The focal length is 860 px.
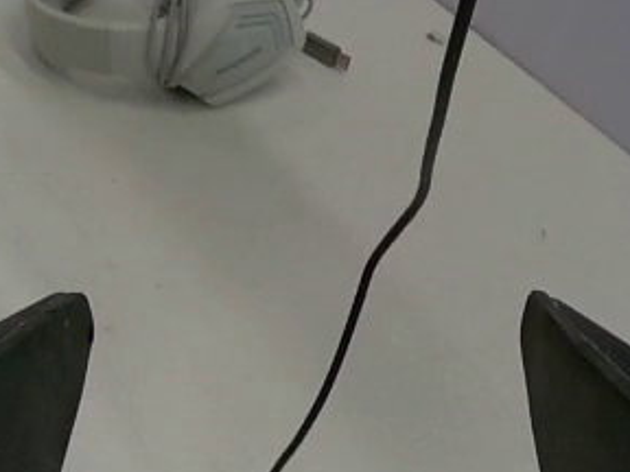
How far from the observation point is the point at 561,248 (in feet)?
2.064

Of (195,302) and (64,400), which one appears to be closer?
(64,400)

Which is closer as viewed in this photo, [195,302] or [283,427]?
[283,427]

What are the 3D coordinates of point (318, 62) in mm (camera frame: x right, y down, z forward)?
(3, -149, 733)

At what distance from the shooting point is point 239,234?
0.556 metres

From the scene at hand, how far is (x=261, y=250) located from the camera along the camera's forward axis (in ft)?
1.807

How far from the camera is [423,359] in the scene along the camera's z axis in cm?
51.6

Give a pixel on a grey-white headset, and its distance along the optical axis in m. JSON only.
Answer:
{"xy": [176, 12], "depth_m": 0.589}

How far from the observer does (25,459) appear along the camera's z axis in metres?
0.120

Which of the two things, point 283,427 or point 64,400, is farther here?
point 283,427

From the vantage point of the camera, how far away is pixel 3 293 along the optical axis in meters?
0.475

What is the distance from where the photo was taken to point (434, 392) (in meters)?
0.500

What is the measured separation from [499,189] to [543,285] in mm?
101

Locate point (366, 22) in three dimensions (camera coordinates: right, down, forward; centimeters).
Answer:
(4.9, -20.2, 80.7)

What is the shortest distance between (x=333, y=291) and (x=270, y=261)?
0.147ft

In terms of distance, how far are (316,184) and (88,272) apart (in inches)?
7.15

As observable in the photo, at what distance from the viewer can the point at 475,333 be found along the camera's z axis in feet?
1.781

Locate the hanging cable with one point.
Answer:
(427, 164)

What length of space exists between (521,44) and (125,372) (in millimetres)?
529
